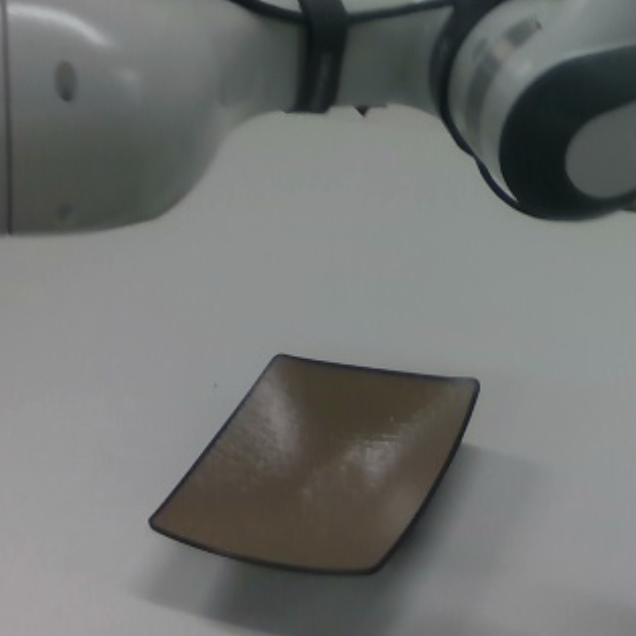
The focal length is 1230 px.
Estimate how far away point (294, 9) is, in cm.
61.2
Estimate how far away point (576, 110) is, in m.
0.56
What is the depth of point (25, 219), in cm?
48.8
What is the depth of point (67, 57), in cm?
47.1
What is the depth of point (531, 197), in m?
0.58
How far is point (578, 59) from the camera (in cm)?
56.1
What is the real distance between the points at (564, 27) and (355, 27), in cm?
11.9
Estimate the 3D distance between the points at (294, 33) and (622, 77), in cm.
16.9
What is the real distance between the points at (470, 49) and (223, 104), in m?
0.13
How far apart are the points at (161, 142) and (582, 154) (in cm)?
18.9
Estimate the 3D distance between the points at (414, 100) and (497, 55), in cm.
9.2
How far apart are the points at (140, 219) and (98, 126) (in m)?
0.06
